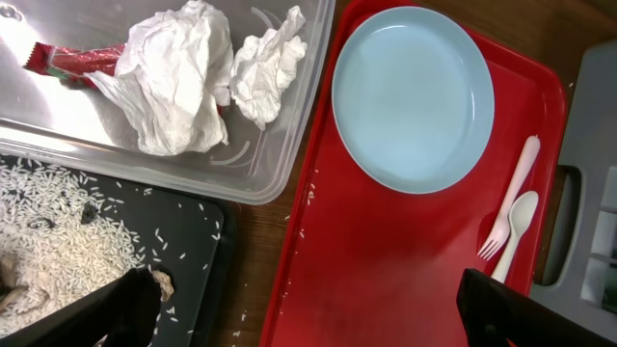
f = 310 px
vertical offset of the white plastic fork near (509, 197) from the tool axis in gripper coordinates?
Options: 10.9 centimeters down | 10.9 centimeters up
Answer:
10.9 centimeters down
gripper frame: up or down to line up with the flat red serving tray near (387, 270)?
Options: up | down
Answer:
down
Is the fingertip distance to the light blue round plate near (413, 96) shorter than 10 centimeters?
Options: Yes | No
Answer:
No
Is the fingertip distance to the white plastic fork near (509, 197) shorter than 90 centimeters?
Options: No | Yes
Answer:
Yes
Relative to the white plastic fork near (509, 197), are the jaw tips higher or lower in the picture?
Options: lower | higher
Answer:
lower
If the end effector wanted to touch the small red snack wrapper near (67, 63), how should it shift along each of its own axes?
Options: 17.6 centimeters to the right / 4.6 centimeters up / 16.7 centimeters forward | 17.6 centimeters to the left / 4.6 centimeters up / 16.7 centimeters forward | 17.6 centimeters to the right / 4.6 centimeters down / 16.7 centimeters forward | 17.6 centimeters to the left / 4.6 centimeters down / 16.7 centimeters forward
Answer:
17.6 centimeters to the left / 4.6 centimeters up / 16.7 centimeters forward
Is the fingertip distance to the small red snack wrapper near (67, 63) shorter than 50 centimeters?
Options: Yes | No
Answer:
Yes
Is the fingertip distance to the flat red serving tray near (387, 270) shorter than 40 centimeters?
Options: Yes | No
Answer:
Yes
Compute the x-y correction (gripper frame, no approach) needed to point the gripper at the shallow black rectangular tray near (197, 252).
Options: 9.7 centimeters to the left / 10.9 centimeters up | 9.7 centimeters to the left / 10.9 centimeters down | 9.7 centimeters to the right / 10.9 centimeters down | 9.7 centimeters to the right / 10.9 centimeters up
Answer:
9.7 centimeters to the left / 10.9 centimeters down
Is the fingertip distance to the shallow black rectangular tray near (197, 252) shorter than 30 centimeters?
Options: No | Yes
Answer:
Yes
